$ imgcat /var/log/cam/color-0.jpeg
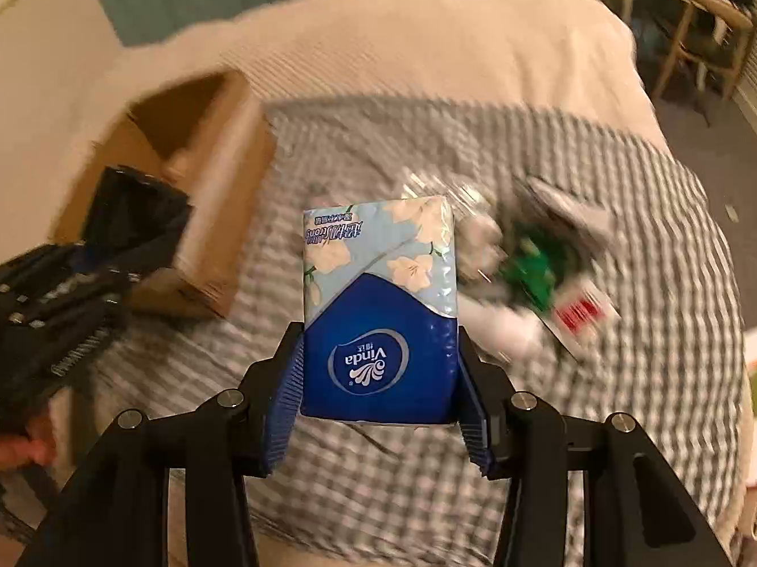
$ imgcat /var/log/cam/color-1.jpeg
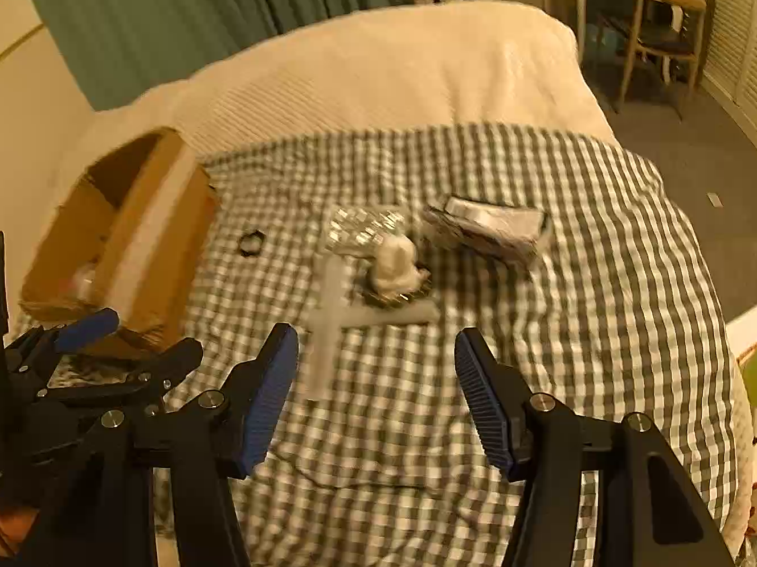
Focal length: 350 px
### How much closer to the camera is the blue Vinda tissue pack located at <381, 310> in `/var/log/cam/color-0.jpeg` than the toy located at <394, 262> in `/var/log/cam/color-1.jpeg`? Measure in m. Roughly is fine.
0.22 meters

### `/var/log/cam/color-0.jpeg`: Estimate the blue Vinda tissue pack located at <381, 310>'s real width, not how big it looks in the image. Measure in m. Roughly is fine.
0.05 meters

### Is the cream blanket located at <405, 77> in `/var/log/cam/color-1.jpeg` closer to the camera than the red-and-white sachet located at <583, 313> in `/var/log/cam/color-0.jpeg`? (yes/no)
no

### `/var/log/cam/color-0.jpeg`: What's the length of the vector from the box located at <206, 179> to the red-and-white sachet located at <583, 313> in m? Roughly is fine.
0.38 meters

